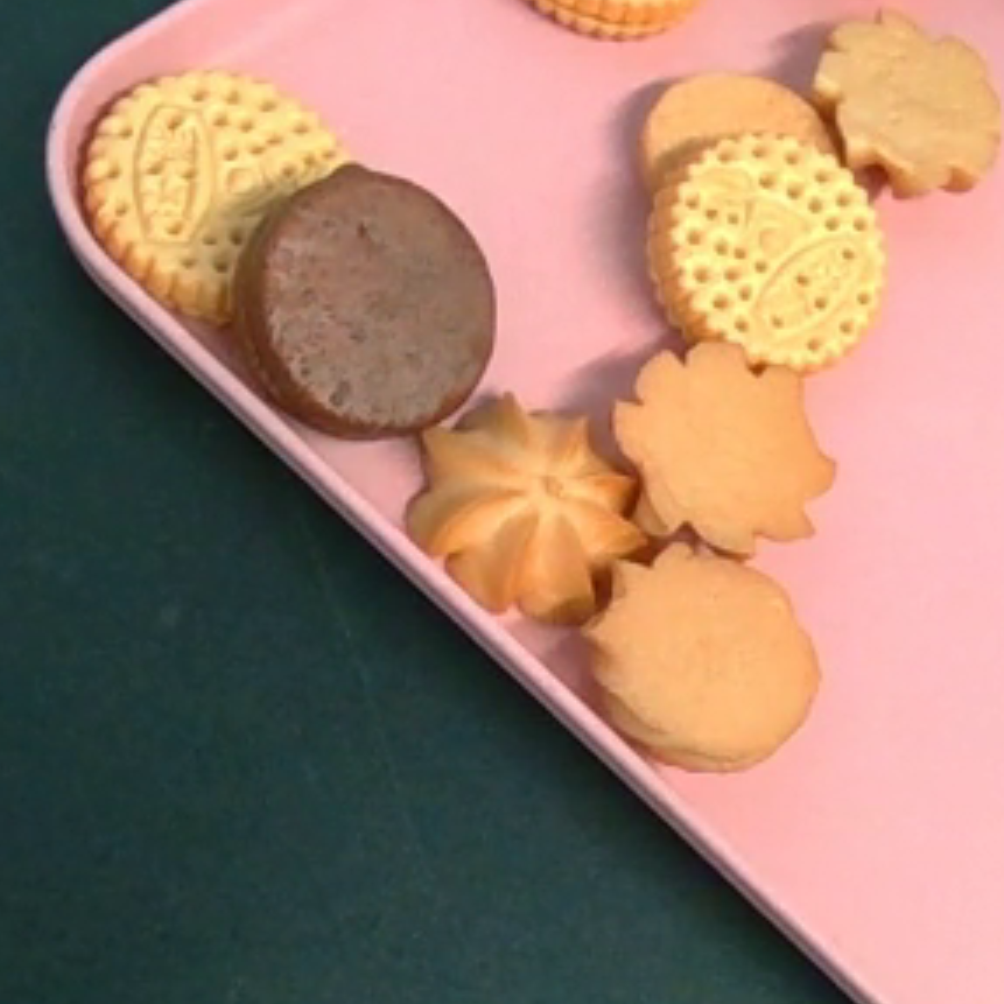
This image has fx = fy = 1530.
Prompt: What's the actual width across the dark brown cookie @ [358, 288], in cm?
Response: Around 4.4 centimetres

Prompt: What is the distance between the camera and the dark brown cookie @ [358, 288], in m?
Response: Around 0.249 metres

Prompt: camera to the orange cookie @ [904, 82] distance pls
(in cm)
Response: Around 31.5 centimetres

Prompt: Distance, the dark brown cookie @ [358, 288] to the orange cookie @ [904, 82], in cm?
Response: Around 13.7 centimetres

